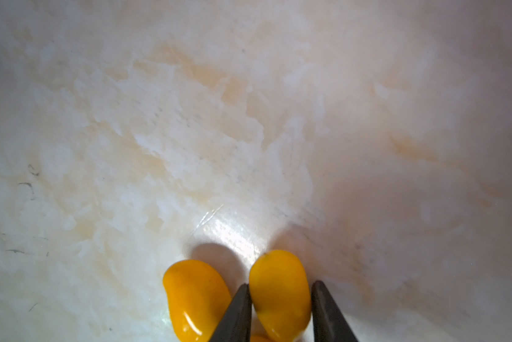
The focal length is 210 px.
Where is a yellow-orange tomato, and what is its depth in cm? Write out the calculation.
Location: (279, 286)
Opposite edges: (254, 305), (309, 289)
Size in pixels = √((309 - 254)² + (305 - 289)²) = 57 px
True size ≈ 2.4 cm
Depth = focal length · true size / size in pixels = 210 · 2.4 / 57 = 8.8 cm
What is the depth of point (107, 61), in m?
0.109
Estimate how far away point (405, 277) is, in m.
0.088
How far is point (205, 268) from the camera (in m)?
0.100
